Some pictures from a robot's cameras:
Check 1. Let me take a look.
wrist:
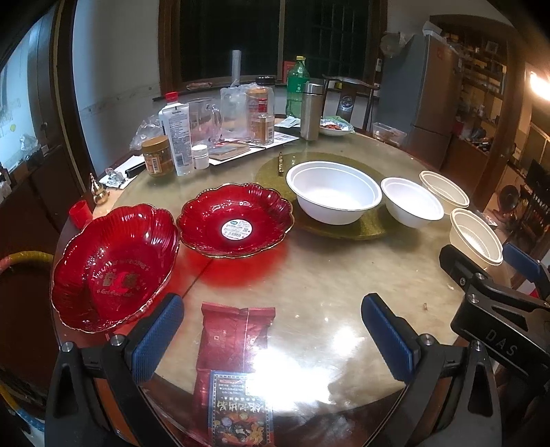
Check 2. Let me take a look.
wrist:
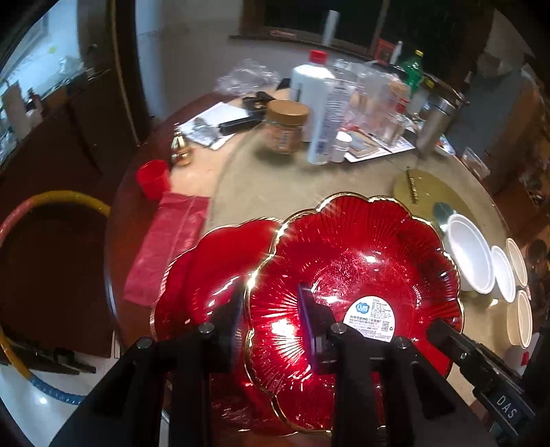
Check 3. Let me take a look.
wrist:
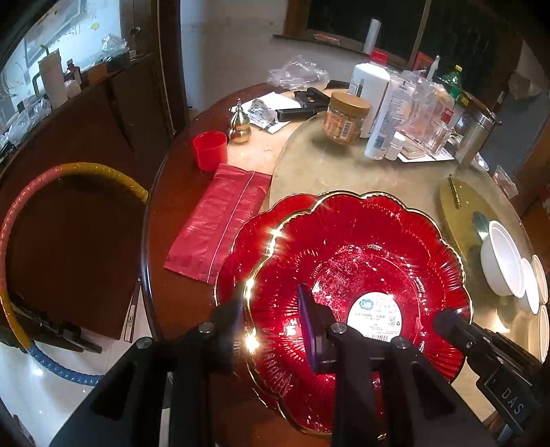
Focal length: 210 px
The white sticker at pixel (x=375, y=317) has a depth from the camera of 12.5 centimeters.
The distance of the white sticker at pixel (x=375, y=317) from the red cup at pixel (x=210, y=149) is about 28.4 centimeters.
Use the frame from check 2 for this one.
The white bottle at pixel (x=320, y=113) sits 27.3 centimeters from the camera.
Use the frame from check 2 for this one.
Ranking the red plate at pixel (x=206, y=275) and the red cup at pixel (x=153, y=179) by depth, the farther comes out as the red cup.
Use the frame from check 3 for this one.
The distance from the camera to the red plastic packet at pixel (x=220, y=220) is 24.4 centimeters.
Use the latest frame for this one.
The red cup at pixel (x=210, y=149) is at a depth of 27.9 centimeters.
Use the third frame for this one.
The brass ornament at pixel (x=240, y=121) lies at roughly 32.4 centimeters from the camera.
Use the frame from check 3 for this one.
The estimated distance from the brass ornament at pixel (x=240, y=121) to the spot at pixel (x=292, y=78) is 32.0 centimeters.
